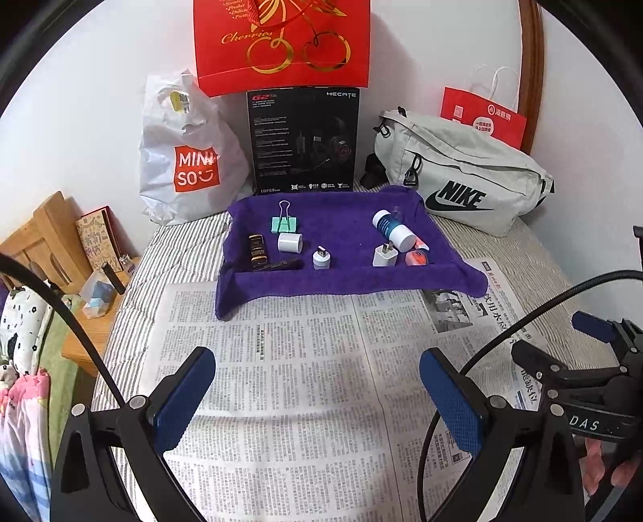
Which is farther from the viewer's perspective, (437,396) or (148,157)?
(148,157)

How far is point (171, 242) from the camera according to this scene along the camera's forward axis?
40.5cm

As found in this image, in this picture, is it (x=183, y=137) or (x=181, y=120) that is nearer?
(x=181, y=120)

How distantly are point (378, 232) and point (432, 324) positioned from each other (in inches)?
7.36

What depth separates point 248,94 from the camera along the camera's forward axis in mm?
339

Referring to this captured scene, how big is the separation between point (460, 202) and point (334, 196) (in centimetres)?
24.9

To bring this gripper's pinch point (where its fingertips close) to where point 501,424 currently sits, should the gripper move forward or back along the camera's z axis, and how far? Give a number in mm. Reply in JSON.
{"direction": "back", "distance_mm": 80}

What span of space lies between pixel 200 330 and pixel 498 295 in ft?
1.41

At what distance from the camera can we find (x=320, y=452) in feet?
0.60

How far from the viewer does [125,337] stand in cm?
26.4

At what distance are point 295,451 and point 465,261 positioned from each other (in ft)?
1.22

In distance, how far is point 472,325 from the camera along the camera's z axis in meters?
0.28

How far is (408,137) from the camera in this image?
0.39 m

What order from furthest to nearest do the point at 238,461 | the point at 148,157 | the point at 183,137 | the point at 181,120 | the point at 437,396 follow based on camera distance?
the point at 148,157 > the point at 183,137 > the point at 181,120 > the point at 238,461 > the point at 437,396

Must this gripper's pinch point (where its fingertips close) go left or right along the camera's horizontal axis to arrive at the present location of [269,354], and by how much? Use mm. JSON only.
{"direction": "left", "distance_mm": 54}

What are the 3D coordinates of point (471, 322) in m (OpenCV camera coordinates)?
(0.208, 0.059, 0.284)

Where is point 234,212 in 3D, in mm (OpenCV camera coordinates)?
(-147, -118, 409)

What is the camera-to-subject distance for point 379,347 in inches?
10.50

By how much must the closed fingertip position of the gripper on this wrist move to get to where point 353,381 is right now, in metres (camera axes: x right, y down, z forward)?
(0.038, 0.072, 0.108)

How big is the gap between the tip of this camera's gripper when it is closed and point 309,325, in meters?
0.16

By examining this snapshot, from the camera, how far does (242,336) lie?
10.95 inches

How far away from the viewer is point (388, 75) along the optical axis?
40.3cm

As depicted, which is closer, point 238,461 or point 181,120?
point 238,461

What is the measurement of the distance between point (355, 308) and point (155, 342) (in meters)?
0.27

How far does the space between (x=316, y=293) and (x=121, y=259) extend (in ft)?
1.96

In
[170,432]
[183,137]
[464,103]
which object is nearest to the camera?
[170,432]

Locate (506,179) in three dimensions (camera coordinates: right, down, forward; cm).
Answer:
(37.2, -19.7, 35.1)
